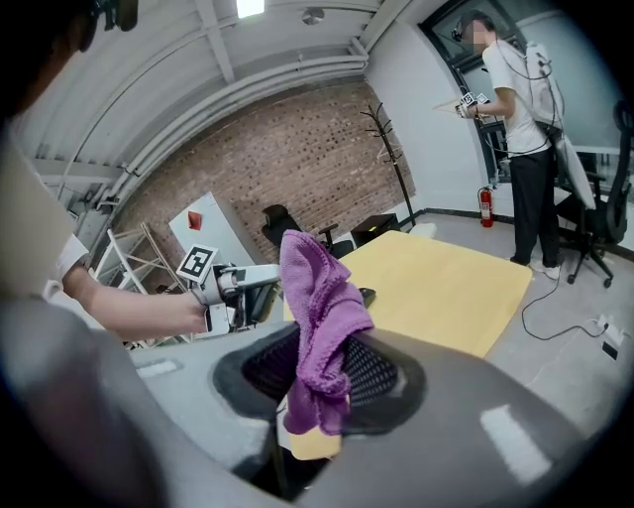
nearer to lens (pixel (200,206) / the purple cloth at pixel (319,309))	the purple cloth at pixel (319,309)
pixel (204,209) depth value	1.083 m
pixel (453,301) z-depth	0.263 m
